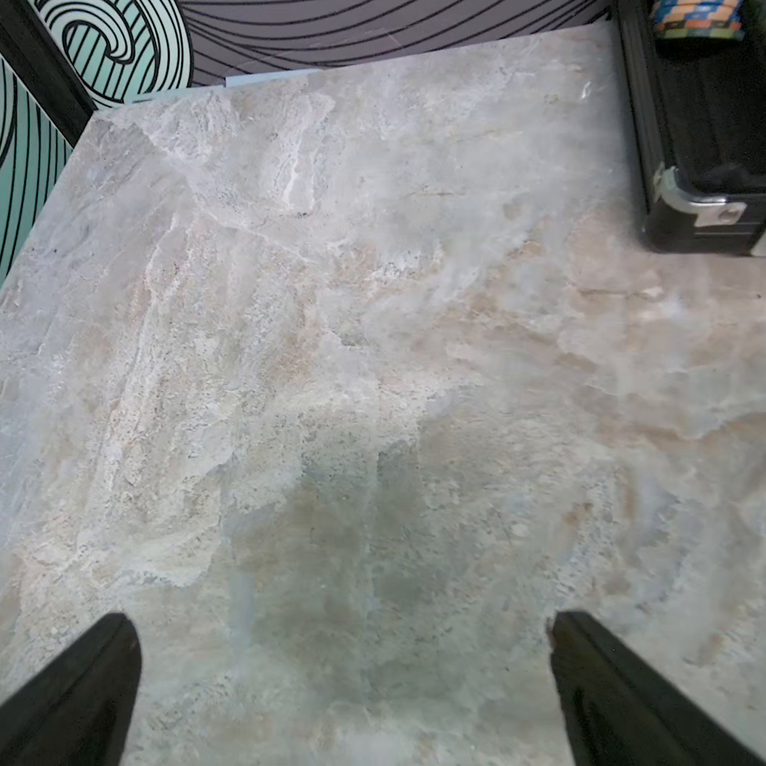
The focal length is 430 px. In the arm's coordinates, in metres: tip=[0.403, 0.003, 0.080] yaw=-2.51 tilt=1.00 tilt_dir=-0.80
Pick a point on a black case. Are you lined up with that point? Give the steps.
Black case: at (762, 182)
Going straight down, the gripper lands at: (386, 638)
Error right in the image ≈ 0.160 m
Error up in the image ≈ 0.146 m
Image right, in the arm's axes = (cos(yaw), sin(yaw)) = (cos(-2.51), sin(-2.51)) = (-0.807, -0.590)
Image up, in the arm's axes = (-sin(yaw), cos(yaw)) = (0.590, -0.807)
Move = error right · image right + error up · image up = 0.160 · (-0.807, -0.590) + 0.146 · (0.590, -0.807) = (-0.043, -0.212) m
New position = tip + move = (0.403, 0.003) + (-0.043, -0.212) = (0.360, -0.209) m
Distance to move = √((-0.043)² + (-0.212)²) = 0.216 m
Lined up (within 0.02 m)? 0.216 ≥ 0.02, so no
